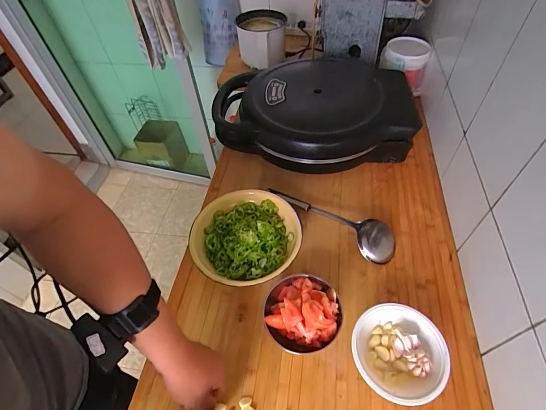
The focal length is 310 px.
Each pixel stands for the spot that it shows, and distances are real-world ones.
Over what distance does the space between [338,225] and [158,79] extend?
1241mm

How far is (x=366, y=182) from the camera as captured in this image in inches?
30.54

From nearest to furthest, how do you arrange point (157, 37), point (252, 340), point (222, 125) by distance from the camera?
point (252, 340)
point (222, 125)
point (157, 37)

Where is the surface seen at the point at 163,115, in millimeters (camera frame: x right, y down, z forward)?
(-572, -472, 1672)

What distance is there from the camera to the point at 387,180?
77.7 centimetres

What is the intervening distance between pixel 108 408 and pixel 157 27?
3.350ft

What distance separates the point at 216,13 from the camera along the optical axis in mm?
1152

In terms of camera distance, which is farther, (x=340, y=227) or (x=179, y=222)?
(x=179, y=222)

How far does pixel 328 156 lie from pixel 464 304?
1.298 feet

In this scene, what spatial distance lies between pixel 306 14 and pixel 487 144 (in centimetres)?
90.9

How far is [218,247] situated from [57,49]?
1378 mm

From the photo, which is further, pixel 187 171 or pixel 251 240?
pixel 187 171

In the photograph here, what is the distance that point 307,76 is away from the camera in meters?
0.796

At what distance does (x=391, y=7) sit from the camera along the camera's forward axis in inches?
35.87

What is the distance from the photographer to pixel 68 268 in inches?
14.70

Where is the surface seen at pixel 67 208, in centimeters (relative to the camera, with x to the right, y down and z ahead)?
(-22.9, 0.4, 35.7)

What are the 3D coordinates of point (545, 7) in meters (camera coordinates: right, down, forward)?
(0.433, -0.313, 0.489)

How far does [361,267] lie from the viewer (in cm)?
62.9

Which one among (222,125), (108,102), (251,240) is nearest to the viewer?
(251,240)

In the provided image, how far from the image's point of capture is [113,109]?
1.605 m

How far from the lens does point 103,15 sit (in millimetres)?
1292

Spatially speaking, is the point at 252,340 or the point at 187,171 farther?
the point at 187,171

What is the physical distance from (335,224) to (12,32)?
157.8cm
